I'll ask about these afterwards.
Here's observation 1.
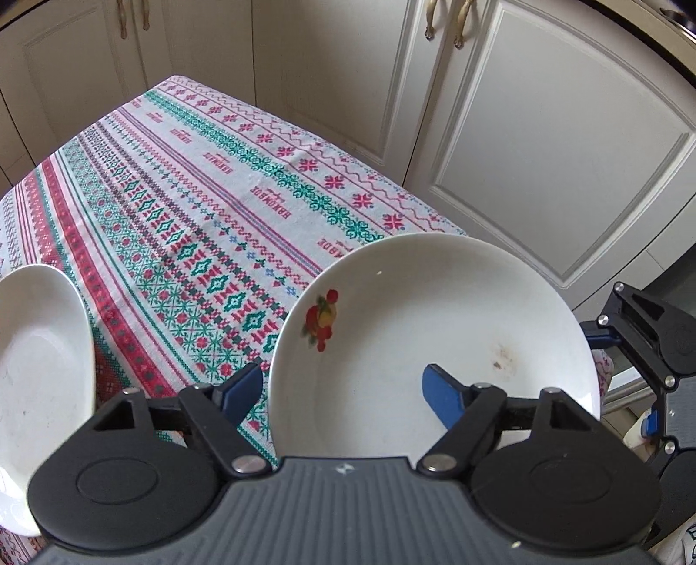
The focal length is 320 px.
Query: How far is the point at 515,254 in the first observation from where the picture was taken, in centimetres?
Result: 74.8 centimetres
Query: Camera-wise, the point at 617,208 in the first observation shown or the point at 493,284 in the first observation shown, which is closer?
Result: the point at 493,284 in the first observation shown
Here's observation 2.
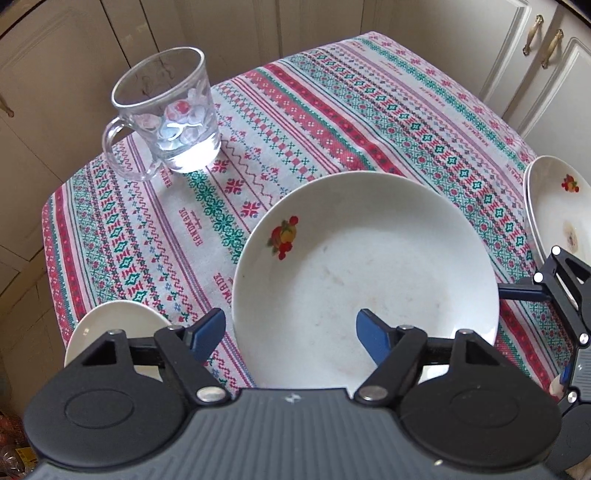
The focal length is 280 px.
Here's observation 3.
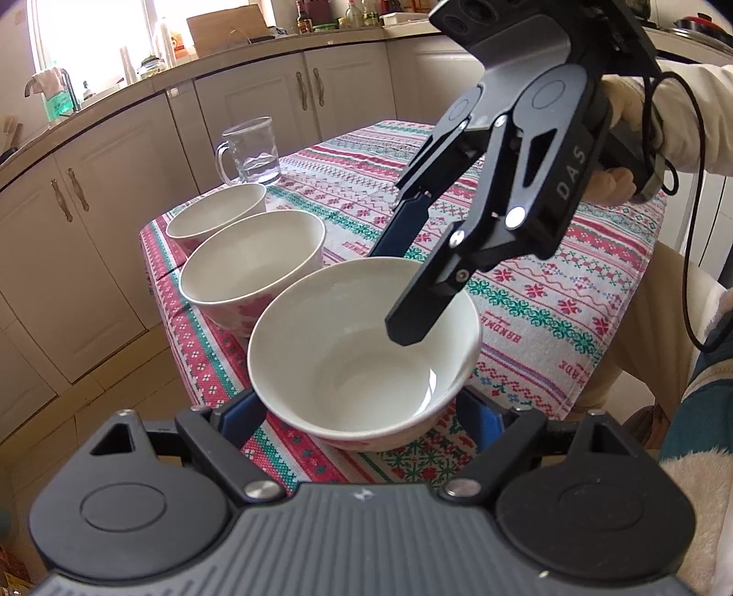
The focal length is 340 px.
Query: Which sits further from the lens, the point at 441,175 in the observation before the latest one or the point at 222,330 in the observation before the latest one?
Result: the point at 441,175 in the observation before the latest one
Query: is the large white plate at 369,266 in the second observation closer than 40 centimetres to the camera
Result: yes
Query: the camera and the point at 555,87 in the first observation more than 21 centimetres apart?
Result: yes
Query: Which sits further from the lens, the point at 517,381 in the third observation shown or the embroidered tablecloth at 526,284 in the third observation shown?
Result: the embroidered tablecloth at 526,284 in the third observation shown
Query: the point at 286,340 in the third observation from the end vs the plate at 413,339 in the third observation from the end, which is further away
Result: the plate at 413,339 in the third observation from the end
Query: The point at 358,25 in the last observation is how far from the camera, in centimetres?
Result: 111.9 centimetres
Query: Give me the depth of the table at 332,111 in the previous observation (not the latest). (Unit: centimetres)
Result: 26.0 centimetres
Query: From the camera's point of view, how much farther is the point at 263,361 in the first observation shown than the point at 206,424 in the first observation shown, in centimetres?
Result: 9.6 centimetres
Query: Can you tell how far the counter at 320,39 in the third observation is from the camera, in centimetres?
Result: 85.8 centimetres
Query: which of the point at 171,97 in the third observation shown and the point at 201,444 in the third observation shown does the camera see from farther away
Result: the point at 171,97 in the third observation shown
